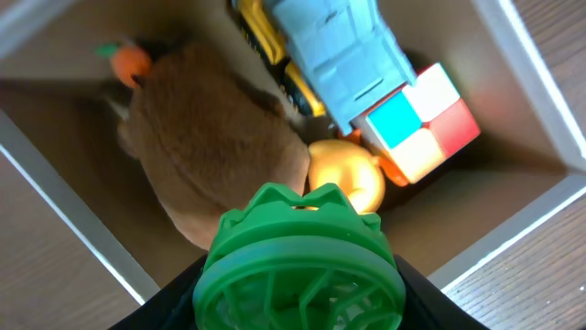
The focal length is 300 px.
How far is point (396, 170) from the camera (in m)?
0.174
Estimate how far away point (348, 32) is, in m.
0.142
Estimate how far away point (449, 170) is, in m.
0.207
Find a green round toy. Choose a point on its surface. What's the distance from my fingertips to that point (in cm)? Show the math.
Where the fingertips would meet: at (291, 270), depth ~ 9.5 cm
Green round toy: at (299, 274), depth ~ 6.6 cm
Forward = object depth - fingertip depth = 6.6 - 9.5 = -2.9 cm
Right of the fingertips ~ 0.2 cm
Down from the fingertips ~ -0.9 cm
Total distance = sqrt(forward**2 + right**2 + down**2) = sqrt((-2.9)**2 + 0.2**2 + (-0.9)**2) = 3.0 cm
